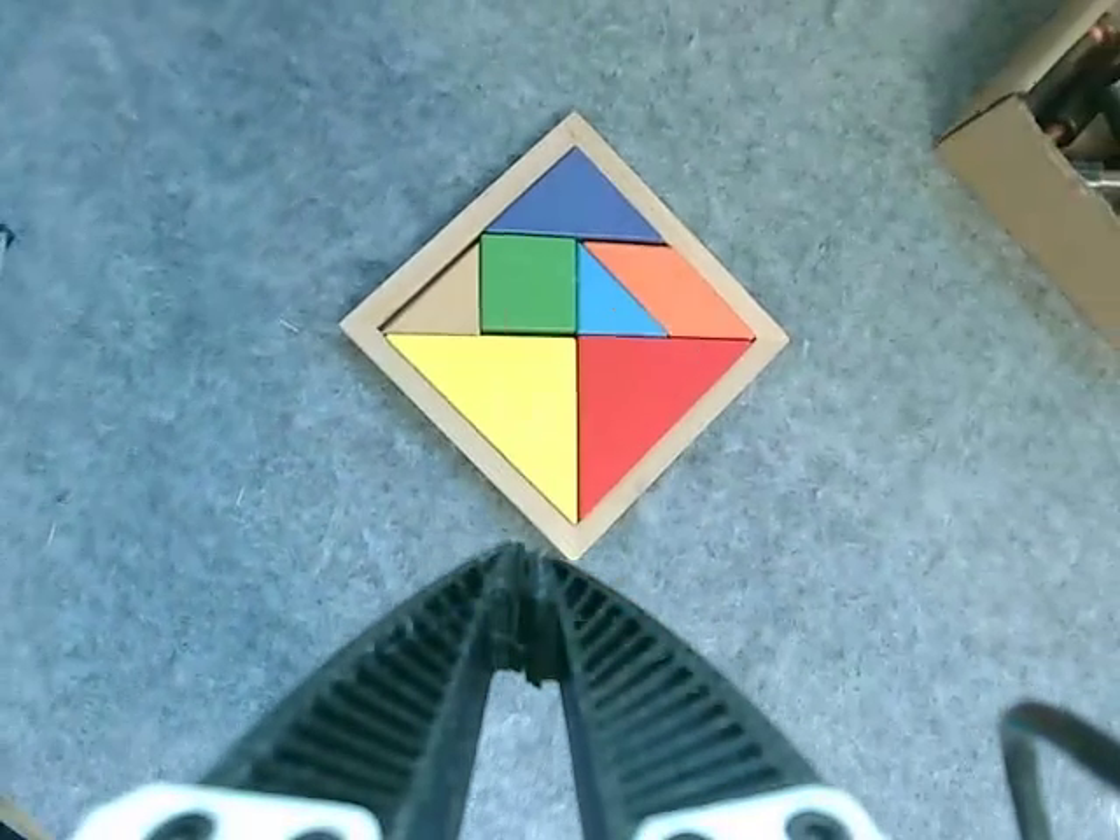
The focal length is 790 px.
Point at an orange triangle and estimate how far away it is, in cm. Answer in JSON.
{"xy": [679, 296], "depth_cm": 30.1}
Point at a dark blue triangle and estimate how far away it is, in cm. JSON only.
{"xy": [574, 202], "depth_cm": 29.6}
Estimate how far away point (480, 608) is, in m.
0.109
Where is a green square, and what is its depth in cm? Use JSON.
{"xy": [529, 282], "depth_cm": 29.1}
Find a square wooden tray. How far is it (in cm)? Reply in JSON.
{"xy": [459, 223], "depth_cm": 28.9}
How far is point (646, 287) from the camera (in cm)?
29.8
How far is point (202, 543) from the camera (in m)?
0.273
